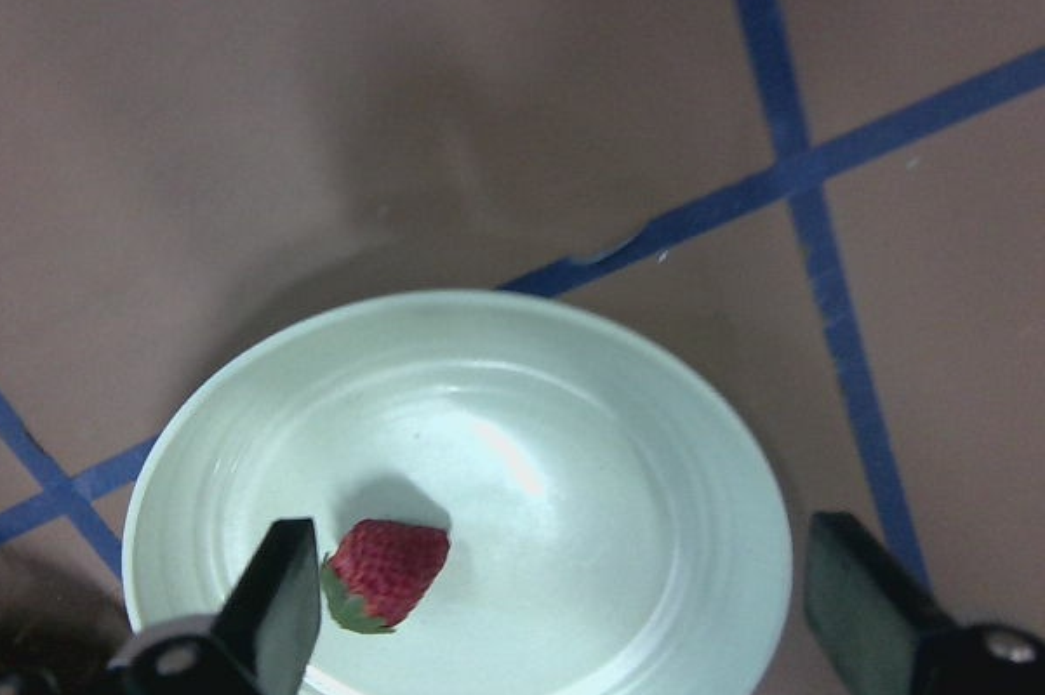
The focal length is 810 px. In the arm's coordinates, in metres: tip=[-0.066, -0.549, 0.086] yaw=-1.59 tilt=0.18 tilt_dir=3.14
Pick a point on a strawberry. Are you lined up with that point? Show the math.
Strawberry: pixel (386, 563)
Going straight down, the gripper lands at: (547, 373)
Error right in the image ≈ -0.047 m
Error up in the image ≈ -0.053 m
Image right, in the arm's axes = (cos(yaw), sin(yaw)) = (cos(-1.59), sin(-1.59)) = (-0.019, -1.000)
Image up, in the arm's axes = (-sin(yaw), cos(yaw)) = (1.000, -0.019)
Move = error right * image right + error up * image up = -0.047 * (-0.019, -1.000) + (-0.053) * (1.000, -0.019) = (-0.052, 0.048) m
Target = tip + move = (-0.066, -0.549) + (-0.052, 0.048) = (-0.118, -0.501) m
Length of the move = sqrt((-0.052)^2 + 0.048^2) = 0.071 m
Lined up (within 0.02 m)? 0.071 >= 0.02, so no
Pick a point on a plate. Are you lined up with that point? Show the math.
Plate: pixel (602, 610)
Going straight down, the gripper lands at: (547, 373)
Error right in the image ≈ 0.018 m
Error up in the image ≈ -0.089 m
Image right, in the arm's axes = (cos(yaw), sin(yaw)) = (cos(-1.59), sin(-1.59)) = (-0.019, -1.000)
Image up, in the arm's axes = (-sin(yaw), cos(yaw)) = (1.000, -0.019)
Move = error right * image right + error up * image up = 0.018 * (-0.019, -1.000) + (-0.089) * (1.000, -0.019) = (-0.089, -0.016) m
Target = tip + move = (-0.066, -0.549) + (-0.089, -0.016) = (-0.155, -0.565) m
Length of the move = sqrt((-0.089)^2 + (-0.016)^2) = 0.090 m
Lined up (within 0.02 m)? 0.090 >= 0.02, so no
